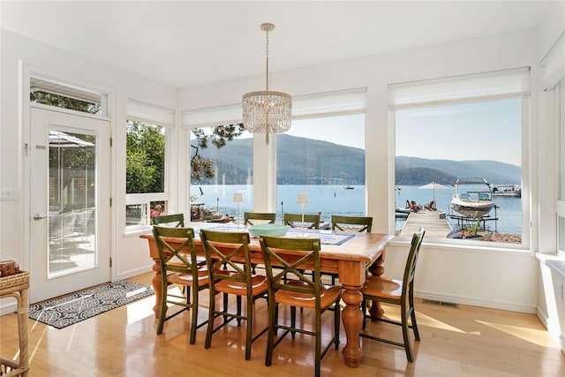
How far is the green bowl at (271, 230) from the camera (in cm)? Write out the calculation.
Opposite edges: (248, 231), (288, 228)
Actual size ≈ 37.0 cm
Size in the image = √((288 − 248)² + (231 − 228)²) = 40 px
Focal length ≈ 330 px
Distance = focal length × actual size ÷ size in the image = 330 × 37.0 ÷ 40 = 305.2 cm
